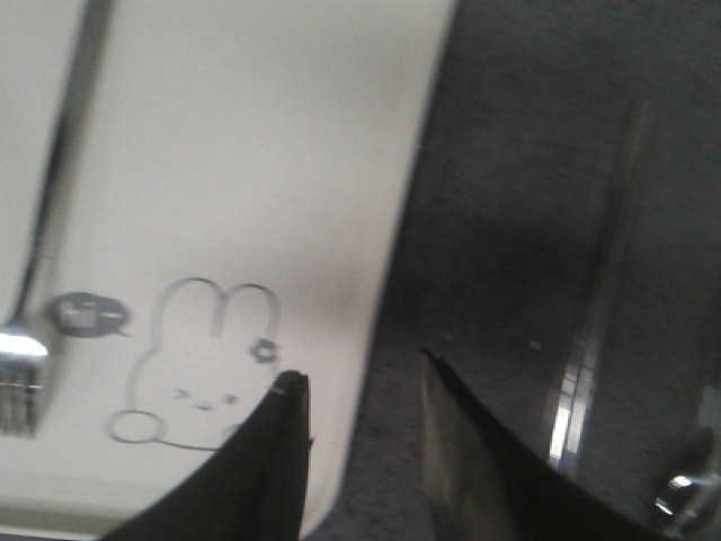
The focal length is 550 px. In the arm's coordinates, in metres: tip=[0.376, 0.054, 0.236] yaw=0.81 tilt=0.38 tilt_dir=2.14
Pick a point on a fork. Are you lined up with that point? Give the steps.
Fork: pixel (26, 355)
Spot straight below the gripper: (342, 336)
Error right in the image ≈ -0.125 m
Error up in the image ≈ -0.003 m
Image right, in the arm's axes = (cos(yaw), sin(yaw)) = (cos(0.81), sin(0.81)) = (0.689, 0.724)
Image up, in the arm's axes = (-sin(yaw), cos(yaw)) = (-0.724, 0.689)
Move = error right × image right + error up × image up = -0.125 × (0.689, 0.724) + (-0.003) × (-0.724, 0.689) = (-0.084, -0.093) m
New position = tip + move = (0.376, 0.054) + (-0.084, -0.093) = (0.292, -0.039) m
Length of the move = √((-0.084)² + (-0.093)²) = 0.125 m
Lined up (within 0.02 m)? 0.125 ≥ 0.02, so no
